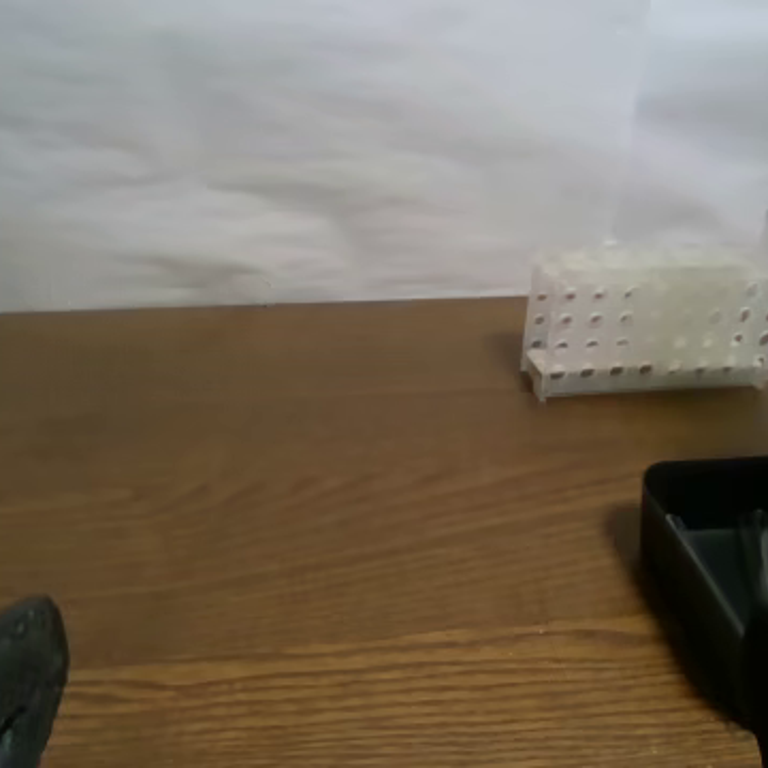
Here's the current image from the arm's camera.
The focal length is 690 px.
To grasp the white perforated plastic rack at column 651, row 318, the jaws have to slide right.
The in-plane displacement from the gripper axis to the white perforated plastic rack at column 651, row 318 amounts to 16.3 cm to the right and 9.5 cm down.
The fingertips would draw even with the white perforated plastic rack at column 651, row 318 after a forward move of 38.0 cm.
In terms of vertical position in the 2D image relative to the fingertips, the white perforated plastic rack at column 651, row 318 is further up.
